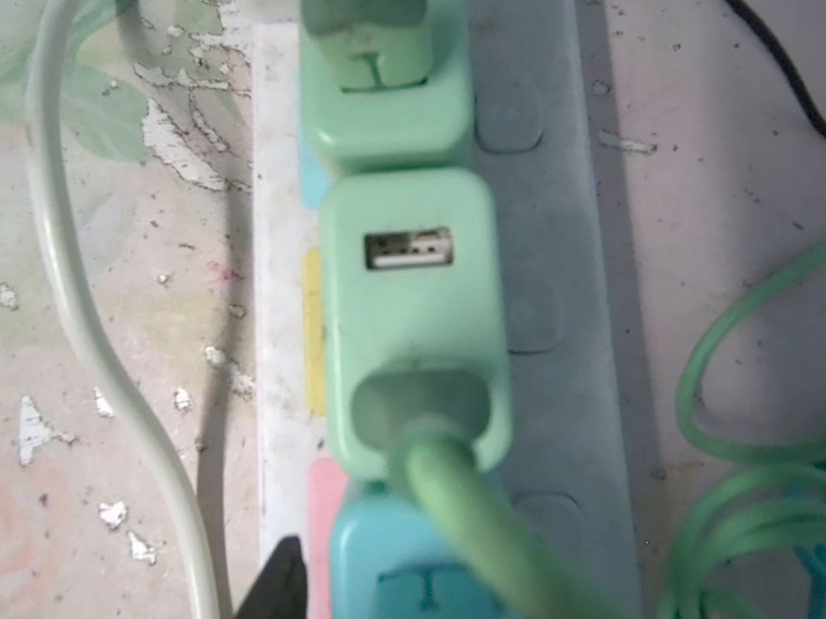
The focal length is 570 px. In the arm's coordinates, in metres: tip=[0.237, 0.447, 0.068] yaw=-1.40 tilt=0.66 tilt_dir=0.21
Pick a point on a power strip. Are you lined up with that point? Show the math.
Power strip: pixel (557, 201)
Spot straight below the gripper: (395, 564)
Error right in the image: about 0.035 m
Error up in the image: about 0.063 m
Image right, in the arm's axes = (cos(yaw), sin(yaw)) = (cos(-1.40), sin(-1.40)) = (0.170, -0.985)
Image up, in the arm's axes = (-sin(yaw), cos(yaw)) = (0.985, 0.170)
Move = error right * image right + error up * image up = 0.035 * (0.170, -0.985) + 0.063 * (0.985, 0.170) = (0.068, -0.024) m
Goal = tip + move = (0.237, 0.447) + (0.068, -0.024) = (0.305, 0.423) m
Length of the move = sqrt(0.068^2 + (-0.024)^2) = 0.072 m
Lined up (within 0.02 m)? 0.072 >= 0.02, so no
